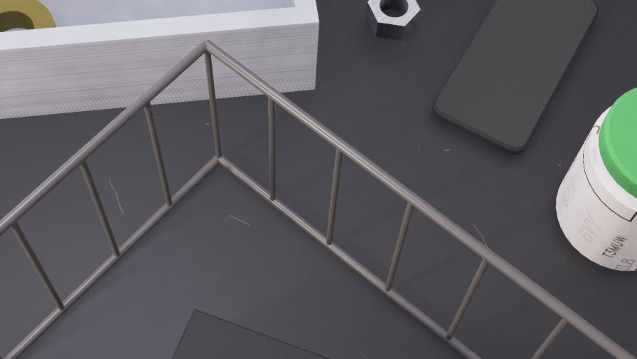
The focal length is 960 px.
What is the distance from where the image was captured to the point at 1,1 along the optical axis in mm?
651

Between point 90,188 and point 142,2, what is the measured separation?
216 millimetres

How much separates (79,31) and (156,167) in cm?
10.0

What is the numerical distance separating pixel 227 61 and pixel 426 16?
8.88 inches

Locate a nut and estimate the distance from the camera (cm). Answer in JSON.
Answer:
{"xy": [392, 24], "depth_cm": 66.1}

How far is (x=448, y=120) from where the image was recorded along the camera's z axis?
640 millimetres

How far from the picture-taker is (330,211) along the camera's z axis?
55.4cm

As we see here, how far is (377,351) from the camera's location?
1.871 ft

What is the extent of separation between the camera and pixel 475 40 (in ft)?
2.190

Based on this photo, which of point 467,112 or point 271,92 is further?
point 467,112

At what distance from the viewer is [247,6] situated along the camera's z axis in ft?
2.232

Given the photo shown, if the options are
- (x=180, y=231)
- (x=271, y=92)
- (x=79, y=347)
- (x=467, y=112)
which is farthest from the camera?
(x=467, y=112)

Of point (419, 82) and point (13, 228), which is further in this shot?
point (419, 82)

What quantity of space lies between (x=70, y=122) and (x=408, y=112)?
224mm

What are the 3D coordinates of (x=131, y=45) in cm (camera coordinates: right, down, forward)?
(-11.3, -8.1, 58.3)

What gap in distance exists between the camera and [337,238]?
0.603m

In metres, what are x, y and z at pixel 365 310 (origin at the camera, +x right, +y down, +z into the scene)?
(0.028, 0.079, 0.582)

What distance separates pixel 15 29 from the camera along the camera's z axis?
66.4cm
